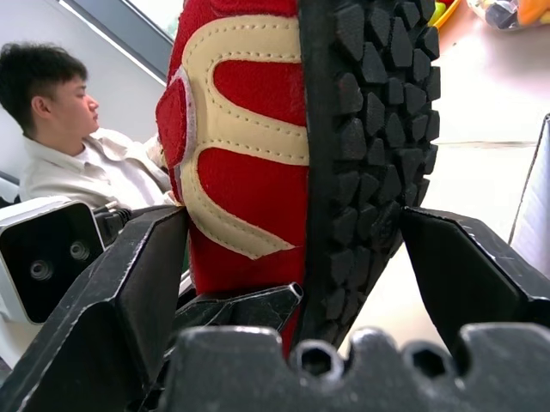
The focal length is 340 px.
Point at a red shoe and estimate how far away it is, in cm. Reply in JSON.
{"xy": [298, 124], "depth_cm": 8.1}
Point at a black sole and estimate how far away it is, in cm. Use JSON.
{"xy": [369, 51], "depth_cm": 8.1}
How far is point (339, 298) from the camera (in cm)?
9.6
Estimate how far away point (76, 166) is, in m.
0.865
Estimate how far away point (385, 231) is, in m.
0.099
